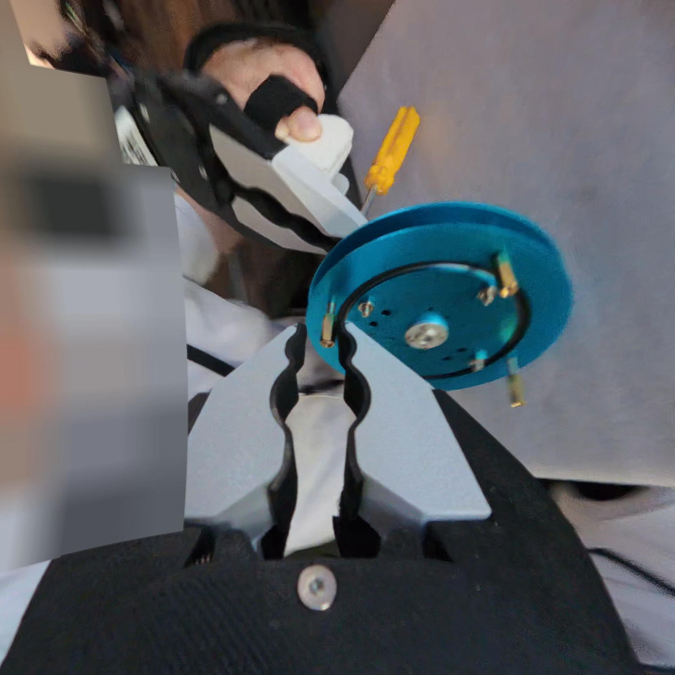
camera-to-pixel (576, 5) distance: 16 centimeters
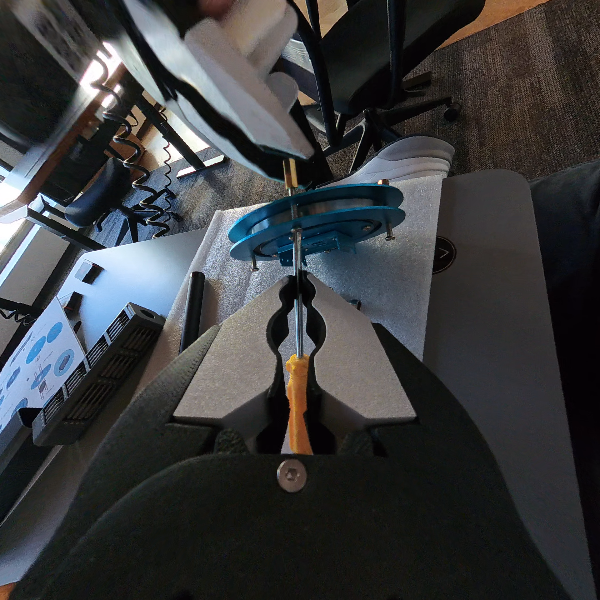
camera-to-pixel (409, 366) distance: 8 centimeters
